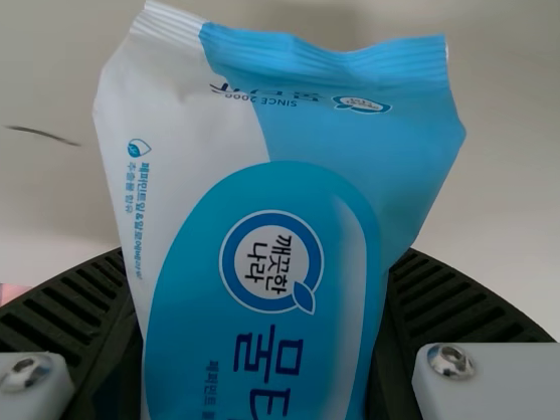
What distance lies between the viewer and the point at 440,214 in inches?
6.10

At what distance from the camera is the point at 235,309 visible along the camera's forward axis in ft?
0.259

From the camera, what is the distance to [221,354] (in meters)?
0.079

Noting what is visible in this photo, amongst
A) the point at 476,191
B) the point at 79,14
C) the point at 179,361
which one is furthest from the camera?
the point at 476,191

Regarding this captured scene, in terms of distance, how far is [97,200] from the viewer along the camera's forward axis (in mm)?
140

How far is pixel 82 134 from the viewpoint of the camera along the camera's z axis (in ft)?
0.449

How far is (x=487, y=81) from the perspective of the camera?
15.2cm

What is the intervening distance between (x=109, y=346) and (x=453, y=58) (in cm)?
15.1

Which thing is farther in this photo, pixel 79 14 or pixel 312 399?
pixel 79 14

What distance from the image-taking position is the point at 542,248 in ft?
0.530

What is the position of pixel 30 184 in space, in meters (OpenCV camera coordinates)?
(-0.086, -0.009, 0.136)

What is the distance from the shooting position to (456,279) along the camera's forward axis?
0.093 meters

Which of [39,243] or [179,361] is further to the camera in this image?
[39,243]

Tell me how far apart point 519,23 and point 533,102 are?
3.2cm

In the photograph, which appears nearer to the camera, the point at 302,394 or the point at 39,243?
the point at 302,394

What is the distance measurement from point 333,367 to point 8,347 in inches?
2.47

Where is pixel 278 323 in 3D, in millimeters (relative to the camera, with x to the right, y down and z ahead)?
(0, 23, 79)

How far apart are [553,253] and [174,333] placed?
161 mm

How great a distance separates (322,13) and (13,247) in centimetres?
13.8

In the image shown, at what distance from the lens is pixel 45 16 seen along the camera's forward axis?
132 mm

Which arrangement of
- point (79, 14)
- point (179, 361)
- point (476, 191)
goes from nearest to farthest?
point (179, 361) < point (79, 14) < point (476, 191)

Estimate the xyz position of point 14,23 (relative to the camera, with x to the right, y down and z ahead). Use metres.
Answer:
(-0.088, -0.062, 0.131)

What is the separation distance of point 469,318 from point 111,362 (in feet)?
0.236
